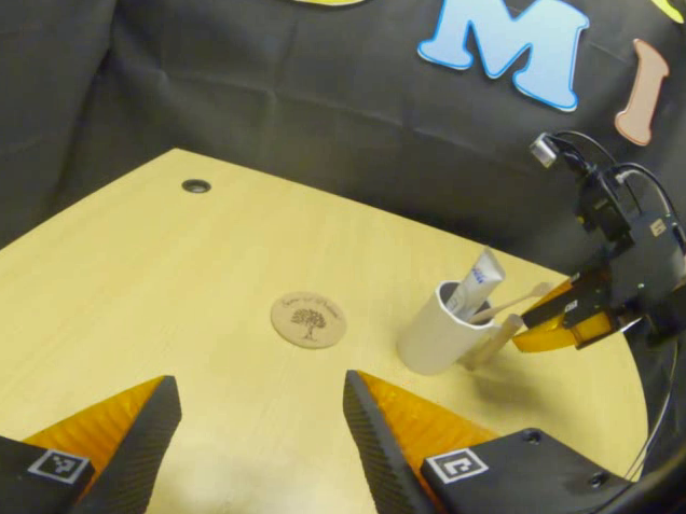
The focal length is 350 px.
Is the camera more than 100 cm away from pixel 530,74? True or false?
false
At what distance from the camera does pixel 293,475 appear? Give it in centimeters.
Around 27.2 cm.
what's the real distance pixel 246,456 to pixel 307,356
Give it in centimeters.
approx 16.2 cm
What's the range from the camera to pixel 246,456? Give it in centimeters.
27.4 cm, roughly.
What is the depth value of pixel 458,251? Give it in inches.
It's 29.7 in away.
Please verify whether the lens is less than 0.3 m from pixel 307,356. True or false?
false
